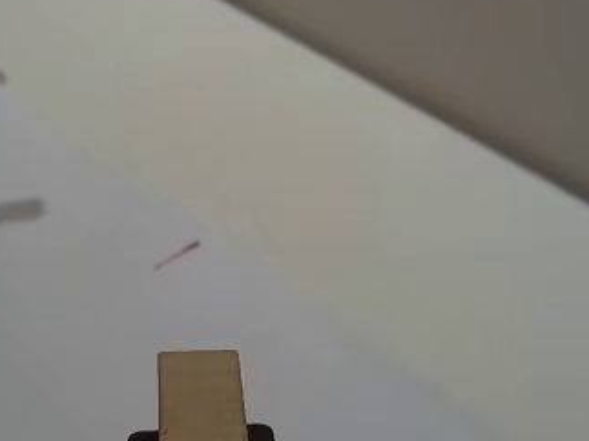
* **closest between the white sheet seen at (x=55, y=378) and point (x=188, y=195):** white sheet seen at (x=55, y=378)
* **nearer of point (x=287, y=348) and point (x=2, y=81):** point (x=287, y=348)
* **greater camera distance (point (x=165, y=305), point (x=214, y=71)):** point (x=214, y=71)
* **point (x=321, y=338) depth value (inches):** 10.4
